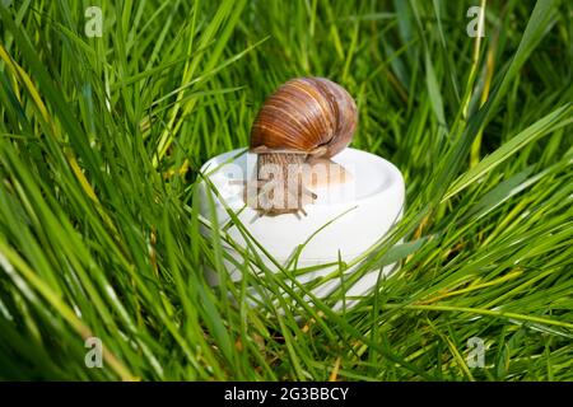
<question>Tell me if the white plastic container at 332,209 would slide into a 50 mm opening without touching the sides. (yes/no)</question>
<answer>no</answer>
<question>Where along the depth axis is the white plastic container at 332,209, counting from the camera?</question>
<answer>0.434 m</answer>
